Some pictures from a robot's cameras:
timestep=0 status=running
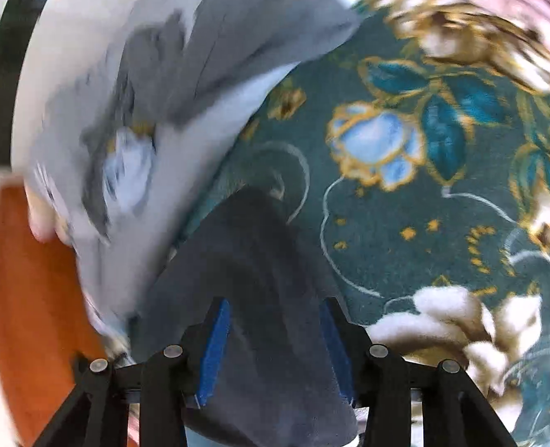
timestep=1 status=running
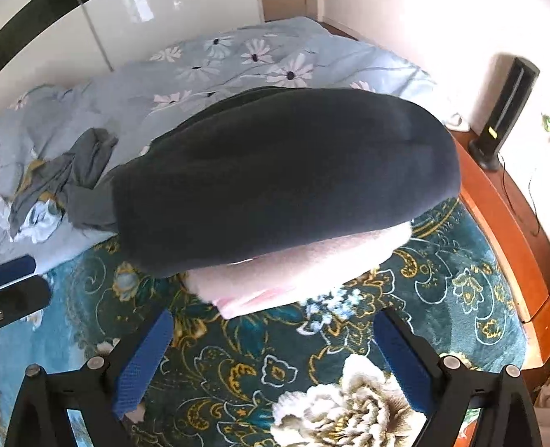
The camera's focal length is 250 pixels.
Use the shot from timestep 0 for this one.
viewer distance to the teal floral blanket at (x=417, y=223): 6 in
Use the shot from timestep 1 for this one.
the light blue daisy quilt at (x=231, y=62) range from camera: 30 in
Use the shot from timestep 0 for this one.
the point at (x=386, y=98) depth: 6 in
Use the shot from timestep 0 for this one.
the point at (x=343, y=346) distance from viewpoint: 3 in
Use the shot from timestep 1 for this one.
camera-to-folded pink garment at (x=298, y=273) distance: 12 in
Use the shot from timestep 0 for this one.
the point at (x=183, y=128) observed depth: 9 in
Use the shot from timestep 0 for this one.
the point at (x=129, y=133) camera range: 12 in
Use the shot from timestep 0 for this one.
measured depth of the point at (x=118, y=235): 17 in
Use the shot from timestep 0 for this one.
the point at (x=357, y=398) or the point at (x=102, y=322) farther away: the point at (x=102, y=322)
